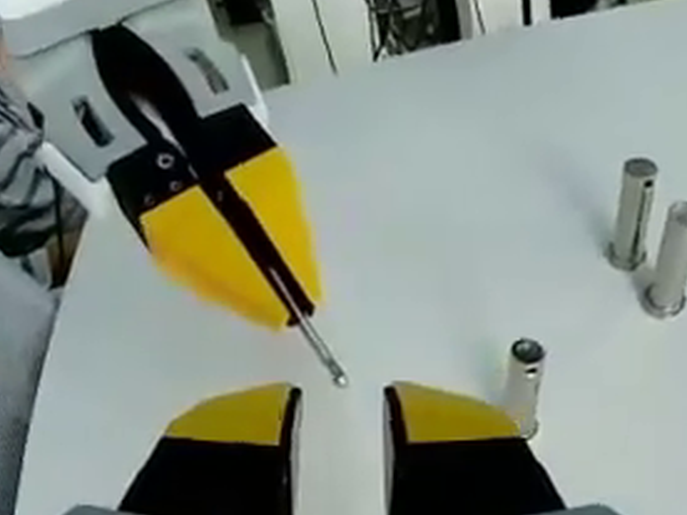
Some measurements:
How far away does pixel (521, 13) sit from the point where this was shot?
~76.0 inches
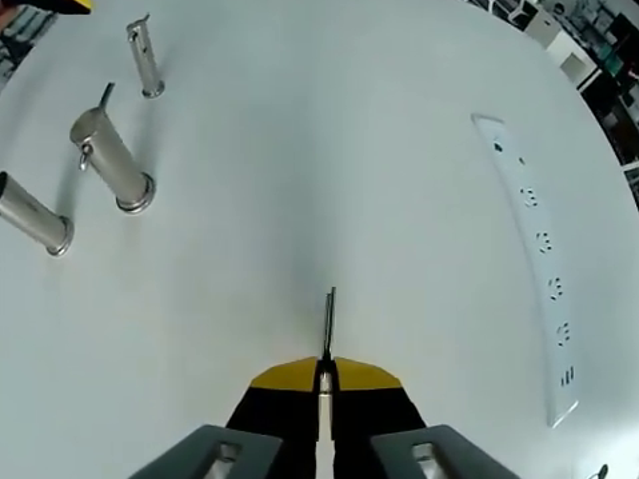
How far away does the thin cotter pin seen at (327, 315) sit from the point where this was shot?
~5.6 inches
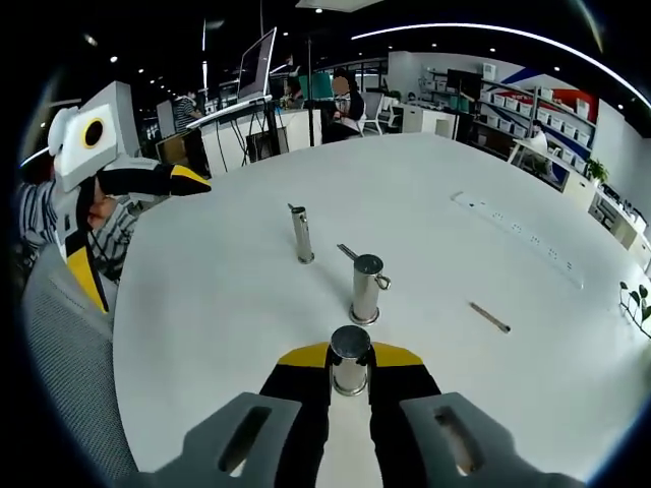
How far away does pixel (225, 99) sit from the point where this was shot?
~120.8 inches
